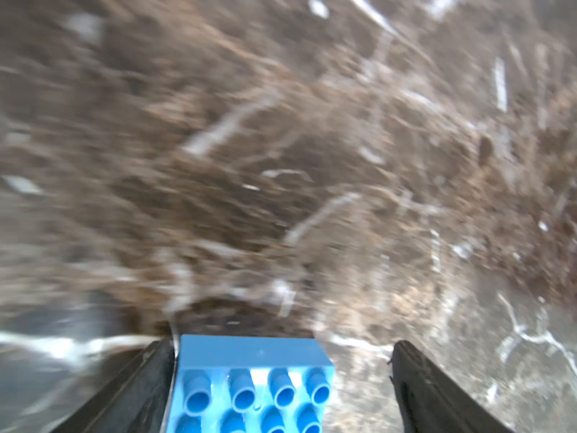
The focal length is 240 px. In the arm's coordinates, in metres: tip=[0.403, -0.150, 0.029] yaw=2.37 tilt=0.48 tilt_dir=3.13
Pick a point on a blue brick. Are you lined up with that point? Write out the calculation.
Blue brick: at (251, 382)
Where the gripper would land: (270, 335)
Offset right in the picture ≈ -0.013 m
Offset up in the picture ≈ -0.004 m
Picture right, in the arm's axes = (cos(yaw), sin(yaw)) = (cos(2.37), sin(2.37)) = (-0.717, 0.697)
Picture up, in the arm's axes = (-sin(yaw), cos(yaw)) = (-0.697, -0.717)
Move = offset right × picture right + offset up × picture up = -0.013 × (-0.717, 0.697) + (-0.004) × (-0.697, -0.717) = (0.012, -0.006) m
New position = tip + move = (0.403, -0.150) + (0.012, -0.006) = (0.415, -0.156) m
Length of the move = √(0.012² + (-0.006)²) = 0.013 m
Lined up (within 0.02 m)? 0.013 < 0.02, so yes
